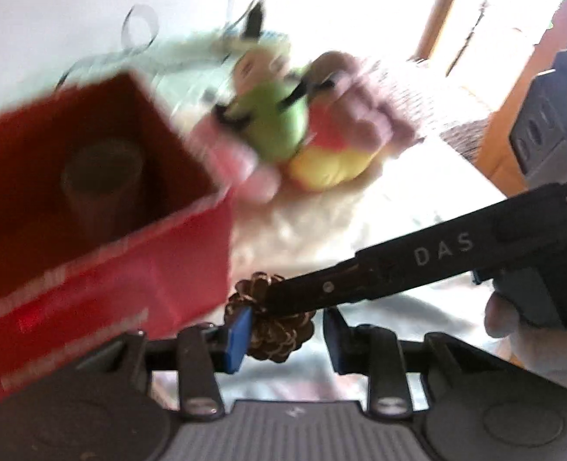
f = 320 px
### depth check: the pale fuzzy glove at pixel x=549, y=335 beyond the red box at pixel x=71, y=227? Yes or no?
No

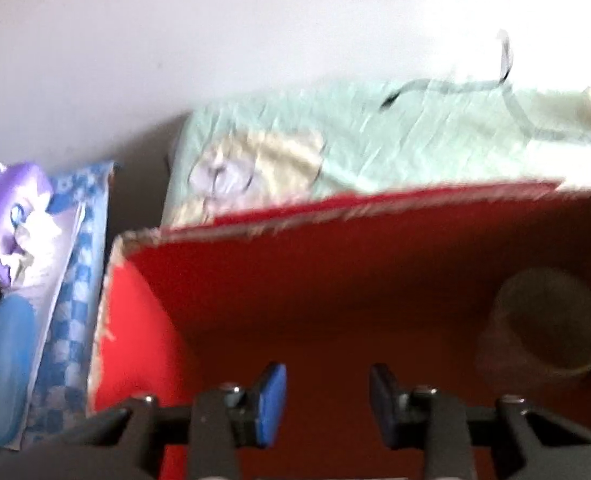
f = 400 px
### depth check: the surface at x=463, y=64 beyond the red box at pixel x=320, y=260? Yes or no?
Yes

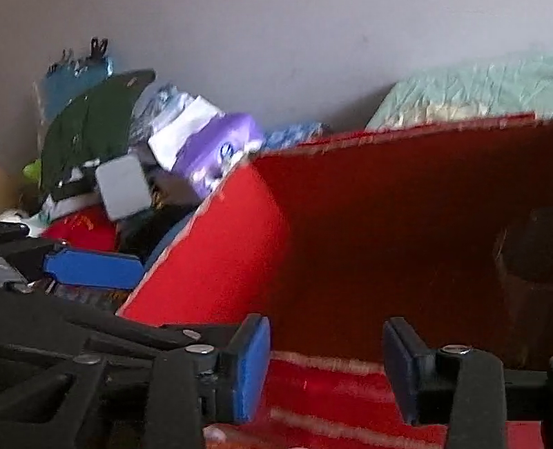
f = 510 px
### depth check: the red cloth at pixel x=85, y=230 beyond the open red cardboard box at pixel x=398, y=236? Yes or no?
Yes

